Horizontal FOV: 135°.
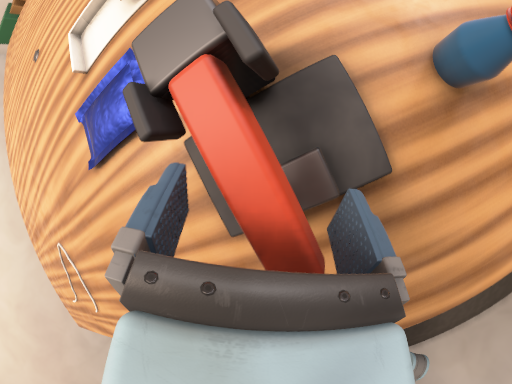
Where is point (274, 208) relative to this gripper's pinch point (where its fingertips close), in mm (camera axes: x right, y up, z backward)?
(3, -3, 31)

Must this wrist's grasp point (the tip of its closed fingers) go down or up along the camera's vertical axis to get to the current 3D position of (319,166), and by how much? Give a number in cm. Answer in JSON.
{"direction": "up", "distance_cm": 2.6}

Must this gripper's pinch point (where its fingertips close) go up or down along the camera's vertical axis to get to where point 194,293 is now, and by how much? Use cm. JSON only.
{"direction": "down", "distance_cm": 2.4}

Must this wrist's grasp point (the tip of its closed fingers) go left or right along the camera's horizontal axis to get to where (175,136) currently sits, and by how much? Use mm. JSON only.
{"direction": "left", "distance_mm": 53}

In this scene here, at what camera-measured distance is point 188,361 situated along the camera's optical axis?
0.040 m

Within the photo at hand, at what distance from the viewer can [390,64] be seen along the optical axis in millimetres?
154

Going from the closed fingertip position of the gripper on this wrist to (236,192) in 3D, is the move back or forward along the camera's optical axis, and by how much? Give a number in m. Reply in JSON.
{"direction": "back", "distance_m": 0.028}

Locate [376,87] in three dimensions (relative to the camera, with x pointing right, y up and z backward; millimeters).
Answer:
(113, 98, -165)

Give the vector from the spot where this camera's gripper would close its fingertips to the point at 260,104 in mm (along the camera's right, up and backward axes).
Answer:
(-1, 85, -58)

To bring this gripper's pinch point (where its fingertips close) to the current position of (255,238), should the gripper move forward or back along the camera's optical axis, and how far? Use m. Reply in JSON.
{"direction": "back", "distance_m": 0.023}

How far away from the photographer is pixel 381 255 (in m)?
0.085

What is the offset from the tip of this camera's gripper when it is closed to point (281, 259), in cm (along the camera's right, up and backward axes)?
(0.8, -3.0, 2.4)

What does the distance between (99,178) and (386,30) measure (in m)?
0.453

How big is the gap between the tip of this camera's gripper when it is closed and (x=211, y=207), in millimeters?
132

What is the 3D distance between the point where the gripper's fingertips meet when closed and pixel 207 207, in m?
0.136

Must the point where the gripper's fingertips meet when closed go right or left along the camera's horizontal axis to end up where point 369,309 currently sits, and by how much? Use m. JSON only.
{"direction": "right", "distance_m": 0.032}

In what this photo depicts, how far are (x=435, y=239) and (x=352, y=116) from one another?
0.537 ft

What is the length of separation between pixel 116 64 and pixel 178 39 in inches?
9.31

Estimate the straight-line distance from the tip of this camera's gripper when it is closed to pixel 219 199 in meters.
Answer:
0.104

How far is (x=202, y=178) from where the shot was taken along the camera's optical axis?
0.741 ft
